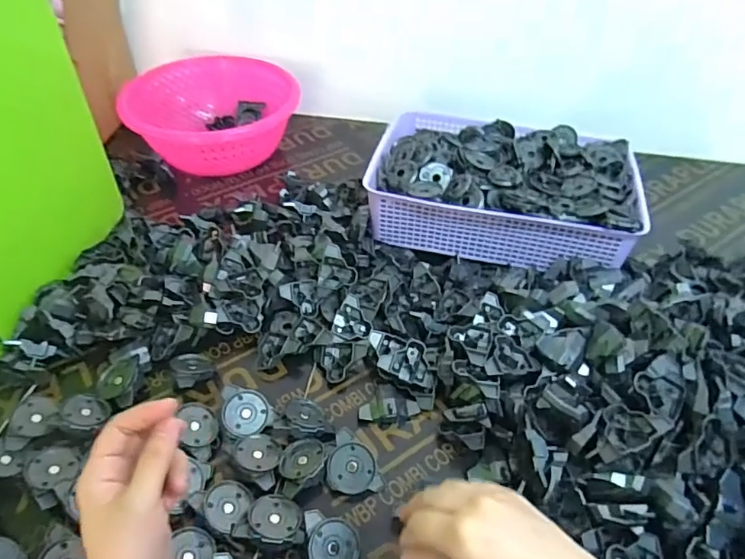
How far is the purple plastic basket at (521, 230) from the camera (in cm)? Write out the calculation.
Opposite edges: (364, 172), (651, 225)
True size ≈ 40.0 cm
Apparent size = √((651 − 364)² + (225 − 172)²) = 292 px
Focal length ≈ 530 px
Distance from the camera = focal length × true size ÷ apparent size = 530 × 40.0 ÷ 292 = 72.6 cm
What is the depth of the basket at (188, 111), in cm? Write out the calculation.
Opposite edges: (116, 103), (300, 103)
True size ≈ 29.5 cm
Apparent size = 300 − 116 = 184 px
Distance from the camera = focal length × true size ÷ apparent size = 530 × 29.5 ÷ 184 = 85.0 cm
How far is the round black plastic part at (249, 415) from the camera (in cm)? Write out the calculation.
Opposite edges: (220, 413), (273, 413)
True size ≈ 5.2 cm
Apparent size = 273 − 220 = 53 px
Distance from the camera = focal length × true size ÷ apparent size = 530 × 5.2 ÷ 53 = 52.0 cm
